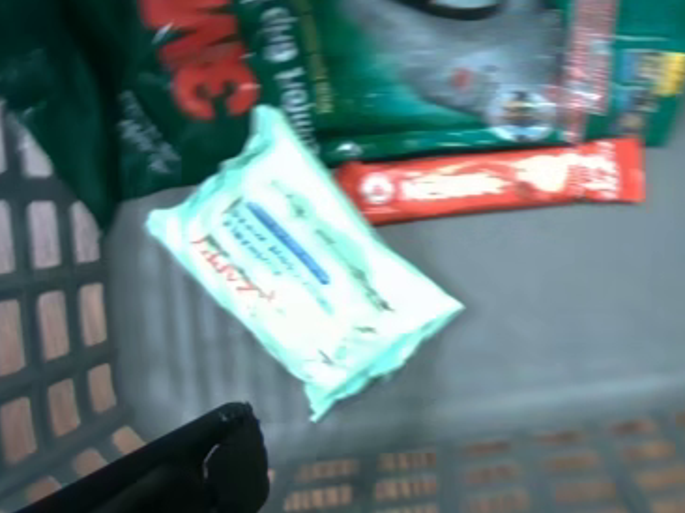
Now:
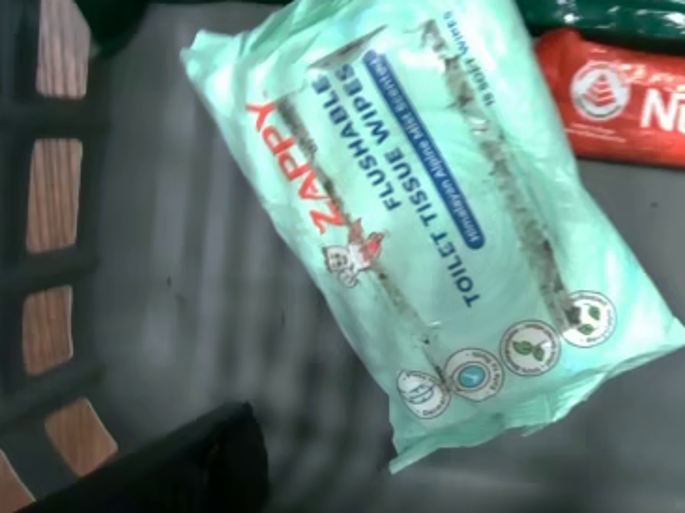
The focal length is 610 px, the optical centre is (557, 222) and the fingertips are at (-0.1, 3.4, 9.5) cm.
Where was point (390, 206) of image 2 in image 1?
[276, 274]
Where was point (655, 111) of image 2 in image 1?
[410, 191]
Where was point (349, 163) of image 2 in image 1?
[249, 258]
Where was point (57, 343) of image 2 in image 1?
[107, 396]
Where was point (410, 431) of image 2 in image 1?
[318, 395]
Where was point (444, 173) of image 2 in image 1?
[301, 250]
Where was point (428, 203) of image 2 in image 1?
[296, 267]
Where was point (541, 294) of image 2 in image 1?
[367, 299]
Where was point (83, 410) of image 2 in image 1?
[127, 431]
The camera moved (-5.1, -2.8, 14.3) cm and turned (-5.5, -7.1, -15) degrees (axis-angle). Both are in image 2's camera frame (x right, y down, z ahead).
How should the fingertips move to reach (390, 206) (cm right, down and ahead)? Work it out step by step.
Match in image 1: (276, 274)
Lens distortion: small
Without the rotation = (276, 274) rotated by (5.5, 7.1, 15) degrees = (366, 153)
Shift in y = 153 - 206 = -53 px
Pixels from centre = 153 - 222 = -69 px
Depth = (focal length · move down - pixels from centre · move ahead) / shift = (610 · (-2.8) - (-69) · 14.3) / (-53) = (-1708 - (-986.7)) / (-53) = -721.3 / (-53) = 13.6 cm
Right of the camera = (x - centre x) · depth / focal length = (390 - 557) · 13.6 / 610 = -3.7 cm
Down from the camera = (y - centre y) · depth / focal length = (206 - 222) · 13.6 / 610 = -0.4 cm
Offset = (right, down, depth) - fingertips = (-3.7, -0.4, 13.6) - (-0.1, 3.4, 9.5) = (-3.6, -3.8, 4.1) cm
Would the fingertips close on that exact spot? no
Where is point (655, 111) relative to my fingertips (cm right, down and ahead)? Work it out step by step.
Match in image 1: (410, 191)
Lens distortion: small
Without the rotation = (410, 191) rotated by (5.5, 7.1, 15) degrees = (506, 107)
Shift in x = 506 - 655 = -149 px
Pixels from centre = 506 - 557 = -51 px
Depth = (focal length · move right - pixels from centre · move ahead) / shift = (610 · (-5.1) - (-51) · 14.3) / (-149) = (-3111 - (-729.3)) / (-149) = -2381.7 / (-149) = 16.0 cm
Right of the camera = (x - centre x) · depth / focal length = (655 - 557) · 16.0 / 610 = 2.6 cm
Down from the camera = (y - centre y) · depth / focal length = (111 - 222) · 16.0 / 610 = -2.9 cm
Offset = (right, down, depth) - fingertips = (2.6, -2.9, 16.0) - (-0.1, 3.4, 9.5) = (2.7, -6.3, 6.5) cm
Would the fingertips close on that exact spot? no
